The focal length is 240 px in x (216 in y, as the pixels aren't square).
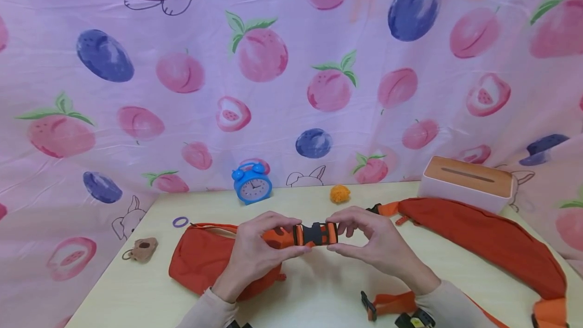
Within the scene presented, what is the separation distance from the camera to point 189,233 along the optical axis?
0.594m

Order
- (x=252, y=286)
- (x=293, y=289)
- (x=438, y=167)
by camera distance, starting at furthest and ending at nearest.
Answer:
(x=438, y=167)
(x=293, y=289)
(x=252, y=286)

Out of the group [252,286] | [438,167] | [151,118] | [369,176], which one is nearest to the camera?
[252,286]

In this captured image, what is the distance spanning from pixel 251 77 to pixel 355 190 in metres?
0.471

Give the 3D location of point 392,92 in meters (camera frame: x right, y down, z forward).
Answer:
(0.225, -0.178, 0.540)

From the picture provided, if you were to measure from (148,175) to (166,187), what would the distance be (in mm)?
79

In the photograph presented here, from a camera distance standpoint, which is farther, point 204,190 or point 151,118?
point 204,190

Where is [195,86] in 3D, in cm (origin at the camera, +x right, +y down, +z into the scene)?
(-21.3, -19.1, 53.1)

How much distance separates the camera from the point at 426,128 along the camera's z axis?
61.8cm

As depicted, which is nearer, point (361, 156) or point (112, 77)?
point (112, 77)

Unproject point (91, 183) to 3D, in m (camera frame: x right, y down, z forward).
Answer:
(-0.455, 0.050, 0.541)

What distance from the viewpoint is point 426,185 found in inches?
25.05

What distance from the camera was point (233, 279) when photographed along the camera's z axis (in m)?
0.367

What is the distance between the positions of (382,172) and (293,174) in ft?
0.866

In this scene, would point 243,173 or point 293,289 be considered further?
point 243,173

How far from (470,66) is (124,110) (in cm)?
77.0

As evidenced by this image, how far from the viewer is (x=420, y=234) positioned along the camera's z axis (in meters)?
0.571

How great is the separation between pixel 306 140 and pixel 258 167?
16.3 centimetres

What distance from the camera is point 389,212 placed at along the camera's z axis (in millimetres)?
619

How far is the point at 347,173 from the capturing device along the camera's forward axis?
2.328ft

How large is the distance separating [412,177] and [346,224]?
1.314 ft

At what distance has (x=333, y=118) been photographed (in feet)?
2.017

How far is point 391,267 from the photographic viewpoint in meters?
0.369
